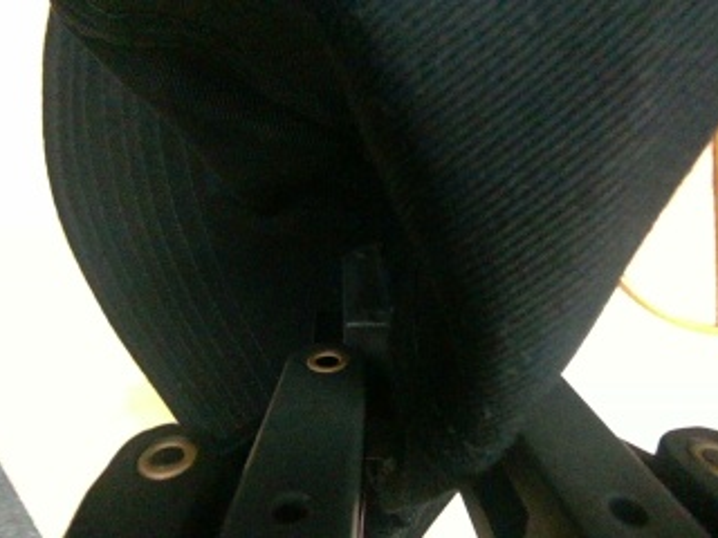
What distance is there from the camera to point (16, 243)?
0.24 metres

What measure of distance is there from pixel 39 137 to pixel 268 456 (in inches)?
10.32

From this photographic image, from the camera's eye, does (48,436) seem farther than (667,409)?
No

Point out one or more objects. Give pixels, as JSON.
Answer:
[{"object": "hat", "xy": [431, 169]}]

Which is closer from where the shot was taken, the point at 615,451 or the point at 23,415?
the point at 615,451

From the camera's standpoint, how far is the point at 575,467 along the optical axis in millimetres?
59

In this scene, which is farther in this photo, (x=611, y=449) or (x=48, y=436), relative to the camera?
(x=48, y=436)

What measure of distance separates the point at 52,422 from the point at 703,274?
34.5cm

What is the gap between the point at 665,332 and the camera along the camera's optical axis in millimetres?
262

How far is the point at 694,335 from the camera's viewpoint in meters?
0.26

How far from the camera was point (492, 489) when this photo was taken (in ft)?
0.23

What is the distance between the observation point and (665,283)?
0.27 metres

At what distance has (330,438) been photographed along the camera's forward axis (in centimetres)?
6.3

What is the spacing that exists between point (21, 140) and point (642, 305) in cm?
33.9

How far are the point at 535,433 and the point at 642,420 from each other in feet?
0.77

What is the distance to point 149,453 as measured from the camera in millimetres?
61

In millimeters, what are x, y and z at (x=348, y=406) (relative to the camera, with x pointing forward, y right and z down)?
(69, -1, 20)

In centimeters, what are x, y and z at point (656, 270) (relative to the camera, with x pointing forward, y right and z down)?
(26.5, 16.0, 0.1)
